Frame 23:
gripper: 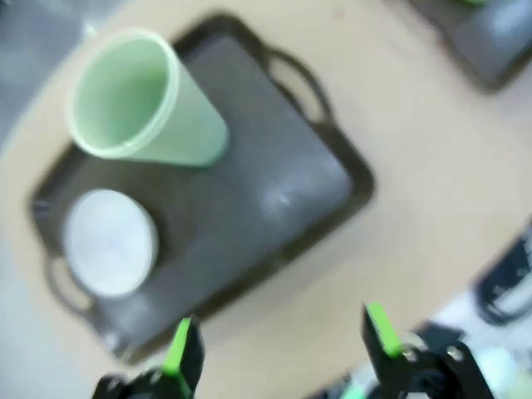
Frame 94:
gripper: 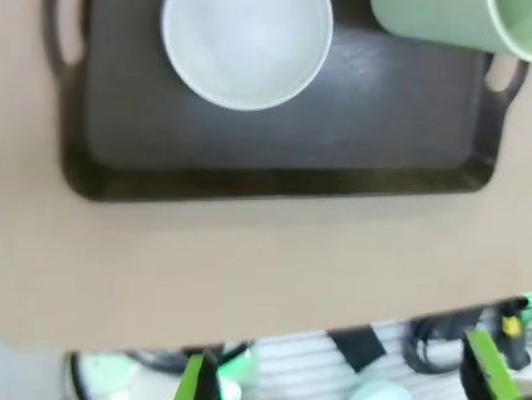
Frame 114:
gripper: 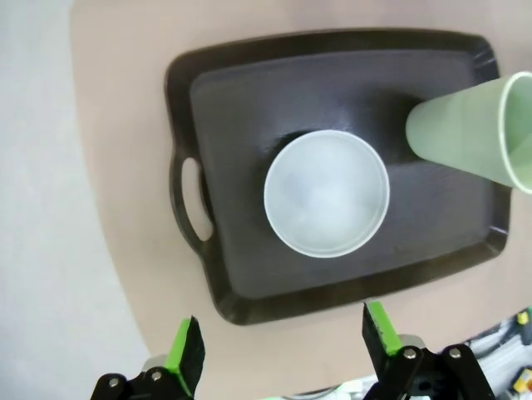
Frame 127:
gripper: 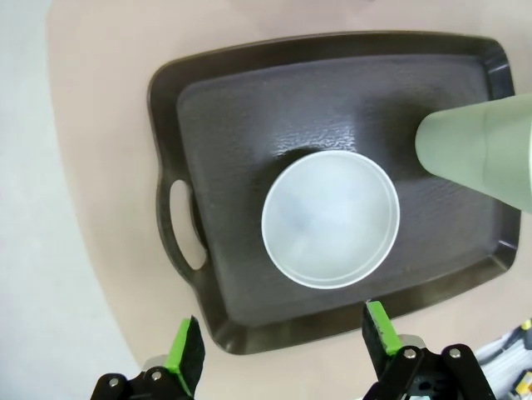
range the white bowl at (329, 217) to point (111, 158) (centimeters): 20.7
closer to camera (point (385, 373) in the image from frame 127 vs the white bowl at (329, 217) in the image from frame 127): point (385, 373) in the image from frame 127
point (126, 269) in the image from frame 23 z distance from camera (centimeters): 31.0
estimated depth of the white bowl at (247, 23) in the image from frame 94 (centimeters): 32.0
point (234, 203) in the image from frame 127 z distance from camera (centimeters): 27.3
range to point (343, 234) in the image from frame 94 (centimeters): 45.0
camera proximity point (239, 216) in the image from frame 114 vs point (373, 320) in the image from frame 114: point (373, 320) in the image from frame 114
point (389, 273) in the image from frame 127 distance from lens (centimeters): 31.5
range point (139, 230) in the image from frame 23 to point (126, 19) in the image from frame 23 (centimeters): 27.1
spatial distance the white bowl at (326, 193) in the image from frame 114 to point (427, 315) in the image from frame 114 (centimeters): 26.1
